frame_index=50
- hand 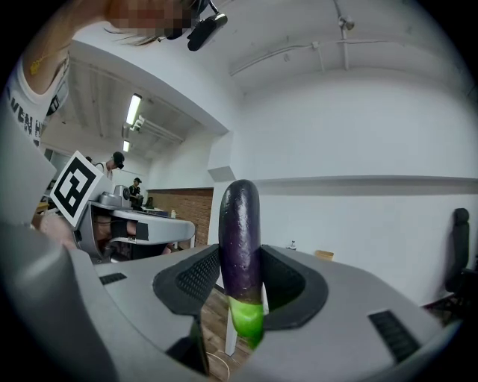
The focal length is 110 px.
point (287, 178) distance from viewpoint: 116.0 centimeters
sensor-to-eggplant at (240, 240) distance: 9.4 centimeters
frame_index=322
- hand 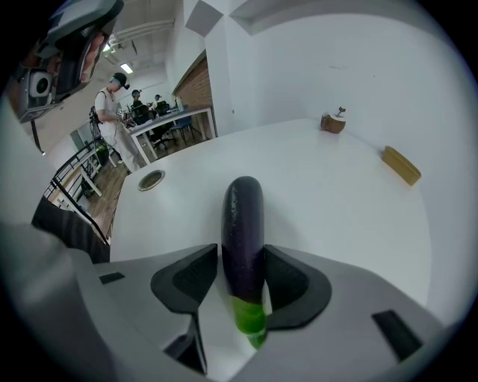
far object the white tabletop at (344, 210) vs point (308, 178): point (308, 178)
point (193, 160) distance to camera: 24.8 centimeters
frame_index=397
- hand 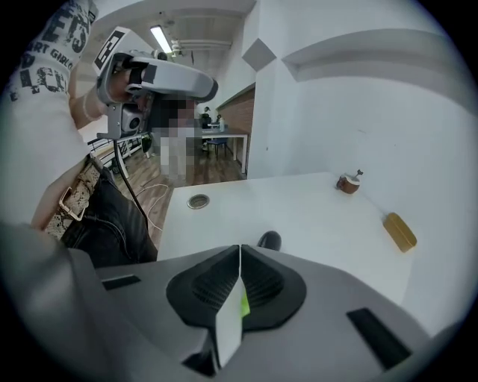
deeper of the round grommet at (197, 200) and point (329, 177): point (329, 177)
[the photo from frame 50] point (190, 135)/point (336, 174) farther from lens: point (190, 135)
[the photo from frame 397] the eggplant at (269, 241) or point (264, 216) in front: the eggplant at (269, 241)
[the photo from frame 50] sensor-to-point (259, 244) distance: 10.0 centimeters
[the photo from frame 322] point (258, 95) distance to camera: 72.5 centimeters
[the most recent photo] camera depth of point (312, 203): 35.1 centimeters
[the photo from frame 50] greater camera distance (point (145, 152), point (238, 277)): point (145, 152)
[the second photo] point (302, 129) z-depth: 37.0 centimeters
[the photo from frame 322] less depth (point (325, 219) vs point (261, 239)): point (261, 239)
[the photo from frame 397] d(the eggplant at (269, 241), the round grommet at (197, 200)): 24.1 centimeters
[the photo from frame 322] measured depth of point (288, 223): 13.0 centimeters
